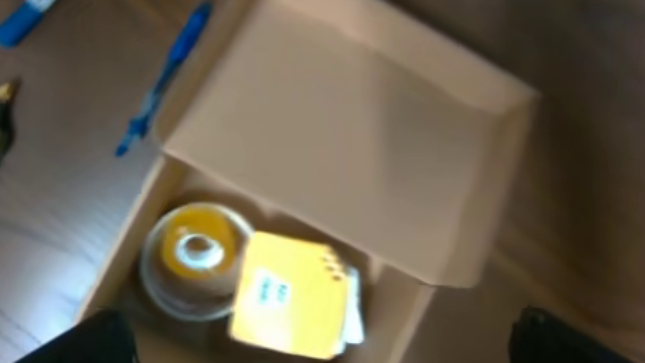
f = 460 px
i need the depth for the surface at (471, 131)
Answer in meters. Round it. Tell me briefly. From where the picture was taken, the surface at (471, 131) is about 0.31m away.
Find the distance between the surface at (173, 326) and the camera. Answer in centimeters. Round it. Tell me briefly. The estimated depth of the surface at (173, 326) from the camera is 37cm.
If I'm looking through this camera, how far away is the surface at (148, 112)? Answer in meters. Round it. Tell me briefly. The surface at (148, 112) is at a depth of 0.37m.
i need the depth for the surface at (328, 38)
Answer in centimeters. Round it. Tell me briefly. The estimated depth of the surface at (328, 38) from the camera is 30cm.
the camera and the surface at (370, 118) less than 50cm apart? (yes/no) Yes.
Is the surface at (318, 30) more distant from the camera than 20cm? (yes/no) Yes.
